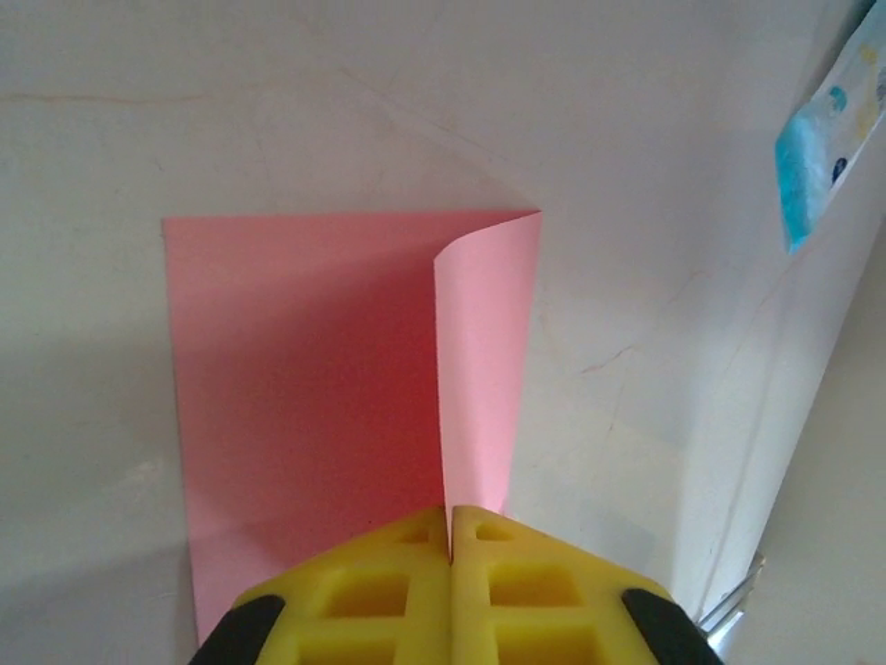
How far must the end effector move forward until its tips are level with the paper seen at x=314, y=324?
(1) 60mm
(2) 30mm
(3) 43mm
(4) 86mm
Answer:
(2) 30mm
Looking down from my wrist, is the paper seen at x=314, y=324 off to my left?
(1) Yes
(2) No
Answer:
(1) Yes
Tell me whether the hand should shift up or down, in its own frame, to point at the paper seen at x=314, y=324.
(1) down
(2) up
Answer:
(2) up
